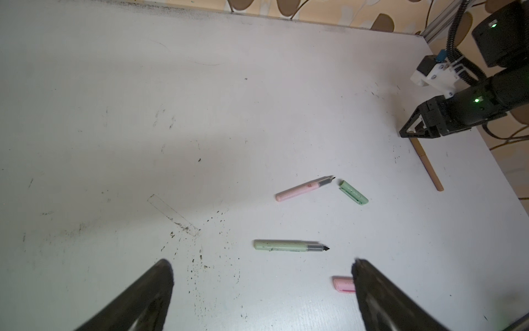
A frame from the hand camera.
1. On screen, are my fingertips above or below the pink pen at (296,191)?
below
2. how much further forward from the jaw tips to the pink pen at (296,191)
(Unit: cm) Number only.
20.1
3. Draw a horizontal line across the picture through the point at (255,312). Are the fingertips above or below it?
above
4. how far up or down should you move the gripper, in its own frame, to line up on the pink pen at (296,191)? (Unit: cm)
9.2 down
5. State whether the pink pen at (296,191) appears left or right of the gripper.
right
